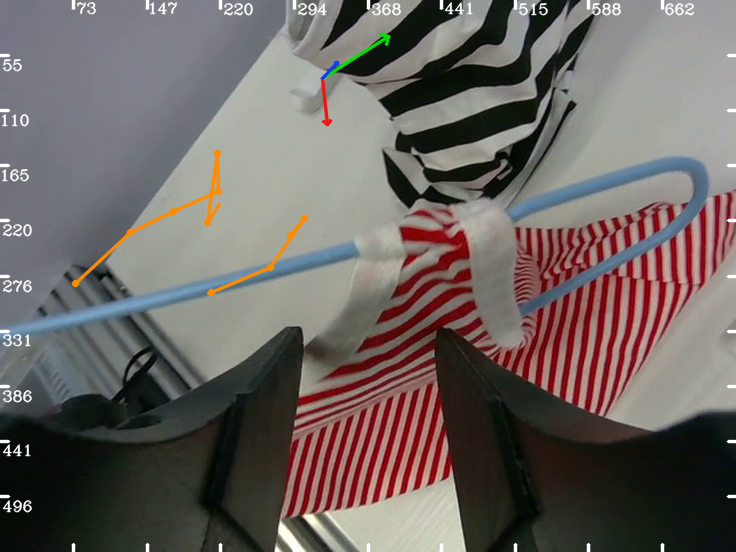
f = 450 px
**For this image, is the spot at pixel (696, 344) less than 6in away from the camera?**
no

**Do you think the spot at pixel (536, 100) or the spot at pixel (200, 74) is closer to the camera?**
spot at pixel (536, 100)

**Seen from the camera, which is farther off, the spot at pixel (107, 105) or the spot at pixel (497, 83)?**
spot at pixel (107, 105)

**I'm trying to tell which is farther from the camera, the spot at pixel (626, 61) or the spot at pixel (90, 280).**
spot at pixel (90, 280)

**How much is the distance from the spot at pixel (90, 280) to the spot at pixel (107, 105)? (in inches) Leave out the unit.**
8.9

